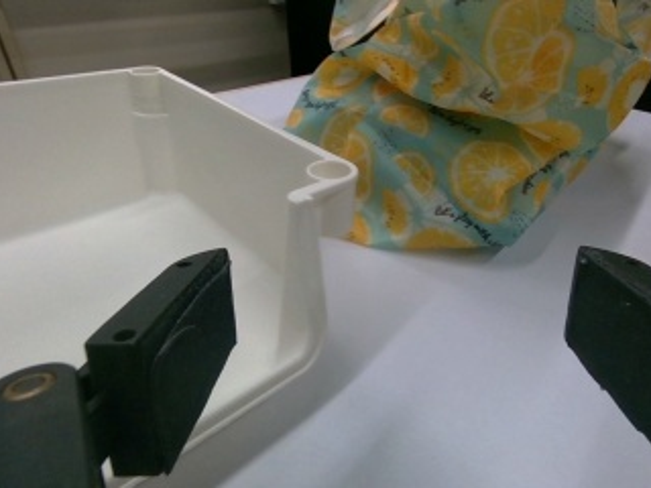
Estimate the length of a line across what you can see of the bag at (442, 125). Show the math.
Real size ≈ 20.6 cm
Endpoints: (285, 125), (619, 125)
Size in the image = 619 - 285 = 334 px
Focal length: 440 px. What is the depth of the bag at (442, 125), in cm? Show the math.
Distance = focal length · real size / size in the image = 440 · 20.6 / 334 = 27.1 cm
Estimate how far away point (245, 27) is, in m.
1.712
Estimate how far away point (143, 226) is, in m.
0.266
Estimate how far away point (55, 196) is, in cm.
25.8
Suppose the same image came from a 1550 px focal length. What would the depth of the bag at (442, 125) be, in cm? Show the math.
Distance = focal length · real size / size in the image = 1550 · 20.6 / 334 = 95.6 cm
